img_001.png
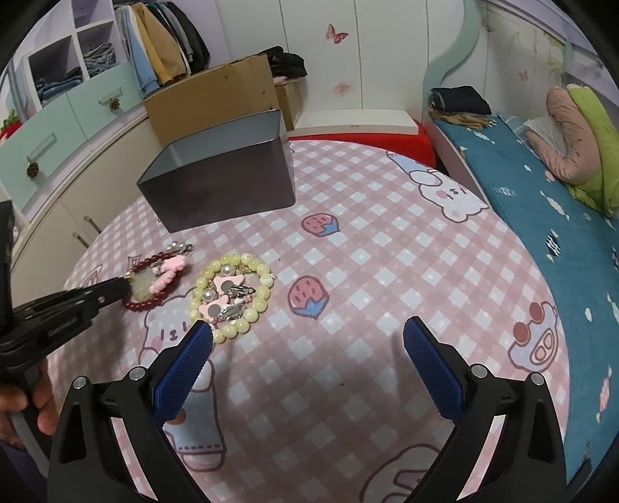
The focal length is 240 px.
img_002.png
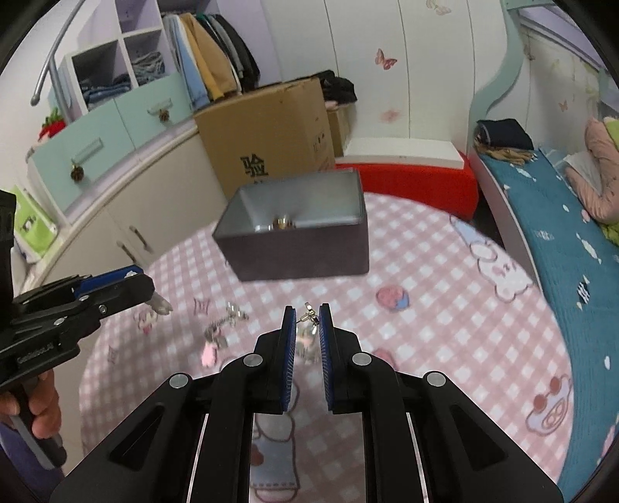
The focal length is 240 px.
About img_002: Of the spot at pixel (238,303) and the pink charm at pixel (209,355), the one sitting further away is the spot at pixel (238,303).
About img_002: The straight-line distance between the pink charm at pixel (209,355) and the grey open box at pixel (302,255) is 131 mm.
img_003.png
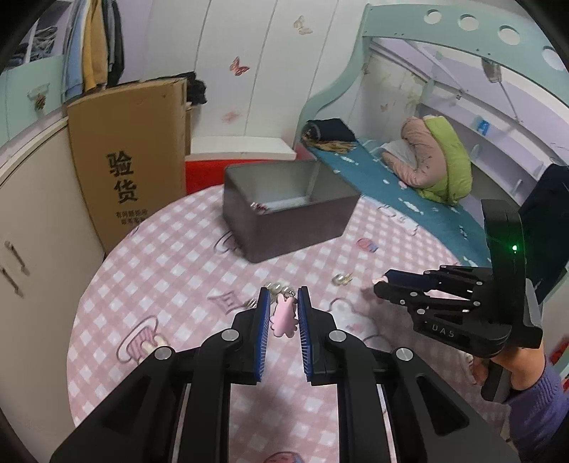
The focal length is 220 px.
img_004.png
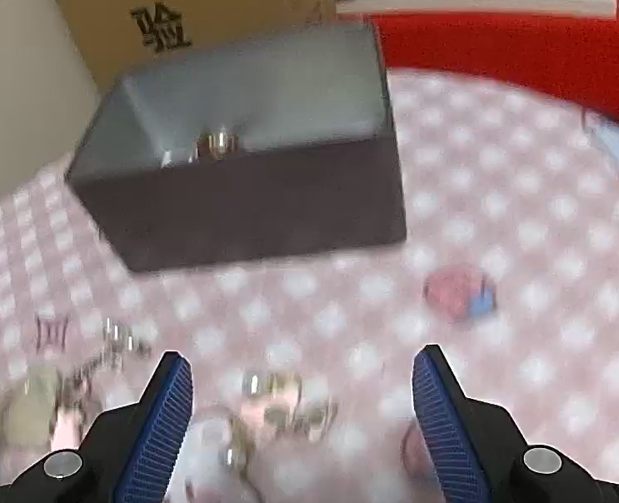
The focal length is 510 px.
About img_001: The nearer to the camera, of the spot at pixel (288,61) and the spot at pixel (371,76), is the spot at pixel (288,61).
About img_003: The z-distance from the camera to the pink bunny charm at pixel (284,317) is 122 mm.
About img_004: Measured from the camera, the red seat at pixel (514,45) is 1075 mm away.
